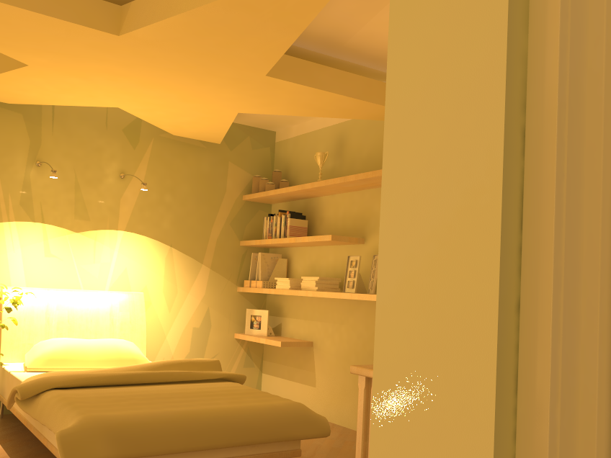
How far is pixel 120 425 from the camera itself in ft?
8.40

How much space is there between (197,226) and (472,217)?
4281 mm

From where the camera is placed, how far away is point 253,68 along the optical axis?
3453mm

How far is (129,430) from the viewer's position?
2.57m

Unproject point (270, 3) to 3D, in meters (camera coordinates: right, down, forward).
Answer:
(-0.14, -0.93, 2.67)

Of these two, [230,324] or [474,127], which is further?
[230,324]

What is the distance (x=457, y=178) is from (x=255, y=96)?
2848mm

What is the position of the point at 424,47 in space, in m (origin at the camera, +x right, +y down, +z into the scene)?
(0.26, -0.40, 1.40)

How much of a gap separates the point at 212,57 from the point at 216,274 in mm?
2469

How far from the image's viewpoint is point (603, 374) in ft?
3.80

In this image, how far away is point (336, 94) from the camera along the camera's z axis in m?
3.84

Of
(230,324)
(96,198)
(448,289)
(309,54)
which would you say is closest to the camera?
(448,289)

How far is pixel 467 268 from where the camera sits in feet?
4.06

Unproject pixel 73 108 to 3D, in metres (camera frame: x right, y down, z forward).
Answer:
(-1.74, -0.91, 4.82)

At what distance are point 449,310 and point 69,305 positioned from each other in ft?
12.9

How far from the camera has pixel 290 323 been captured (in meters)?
5.33

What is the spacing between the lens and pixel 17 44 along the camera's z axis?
10.8ft

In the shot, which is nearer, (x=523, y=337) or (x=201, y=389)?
(x=523, y=337)

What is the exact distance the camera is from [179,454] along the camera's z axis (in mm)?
2730

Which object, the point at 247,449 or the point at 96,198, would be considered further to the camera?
the point at 96,198

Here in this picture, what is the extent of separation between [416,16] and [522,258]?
597mm

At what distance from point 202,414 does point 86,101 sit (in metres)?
2.46

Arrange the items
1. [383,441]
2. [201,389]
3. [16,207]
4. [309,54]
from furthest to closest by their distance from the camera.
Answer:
[16,207], [309,54], [201,389], [383,441]
